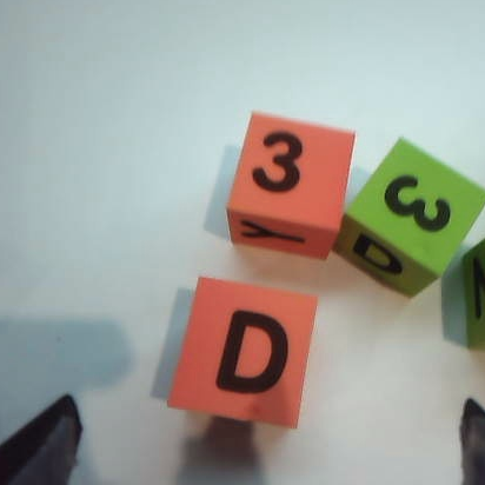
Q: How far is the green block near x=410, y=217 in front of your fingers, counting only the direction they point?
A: Close to 14.1 centimetres.
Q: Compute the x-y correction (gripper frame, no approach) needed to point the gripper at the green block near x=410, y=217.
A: You'd move 4.8 centimetres to the right and 4.1 centimetres down.
